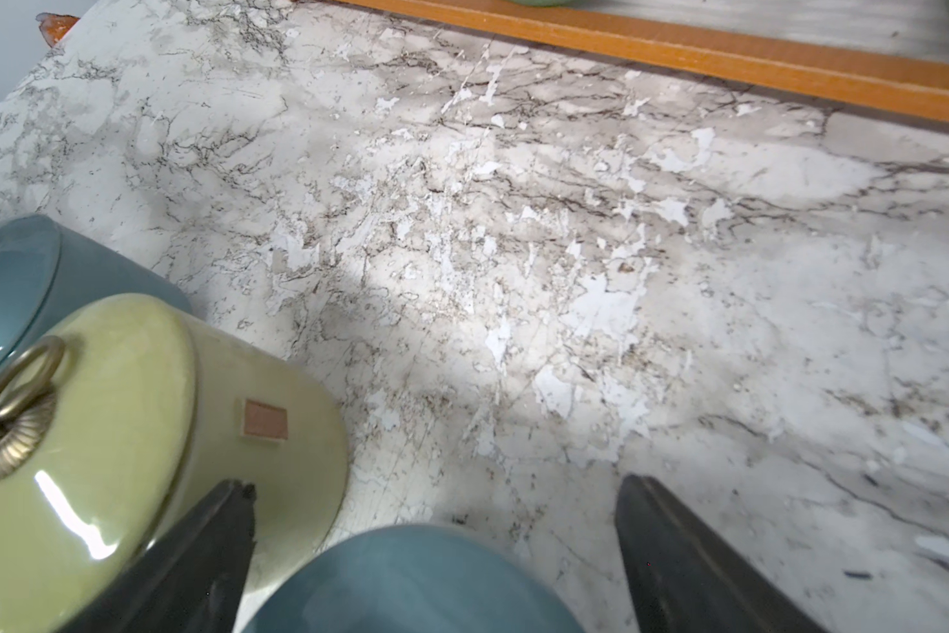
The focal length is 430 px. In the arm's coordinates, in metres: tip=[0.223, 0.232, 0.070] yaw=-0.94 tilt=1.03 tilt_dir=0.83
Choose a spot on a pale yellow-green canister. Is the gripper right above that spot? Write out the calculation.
Pale yellow-green canister: pixel (123, 412)
Where the gripper would land: (485, 517)
Offset right in the picture: about -0.068 m
Offset up in the picture: about 0.017 m
Picture right, in the arm's axes = (cos(yaw), sin(yaw)) = (cos(-0.94), sin(-0.94)) = (0.590, -0.808)
Picture up, in the arm's axes = (-sin(yaw), cos(yaw)) = (0.808, 0.590)
Move = offset right * picture right + offset up * picture up = -0.068 * (0.590, -0.808) + 0.017 * (0.808, 0.590) = (-0.026, 0.065) m
New position = tip + move = (0.223, 0.232) + (-0.026, 0.065) = (0.197, 0.297) m
Distance to move = sqrt((-0.026)^2 + 0.065^2) = 0.070 m
Lined up (within 0.02 m)? 0.070 >= 0.02, so no
